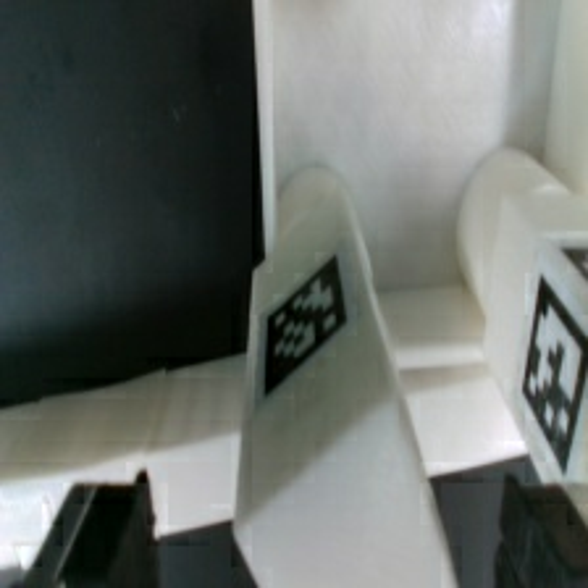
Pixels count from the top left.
[request] Please determine whether the spot at (x=227, y=208) is closer to the camera than the spot at (x=316, y=426). (Y/N)
[reply] N.
[request] Measure the straight-line distance from the spot at (x=342, y=431) to the spot at (x=295, y=122). Reply in plain English.
[reply] The distance separating the spot at (x=342, y=431) and the spot at (x=295, y=122) is roughly 8.7 centimetres.
[request] am i right that the spot at (x=342, y=431) is further from camera than the spot at (x=32, y=158)
(Y/N)
[reply] N.
[request] What's the straight distance from the spot at (x=32, y=158) over to the spot at (x=316, y=426)? Reply in plain English.
[reply] The vector from the spot at (x=32, y=158) to the spot at (x=316, y=426) has a length of 12.5 centimetres.
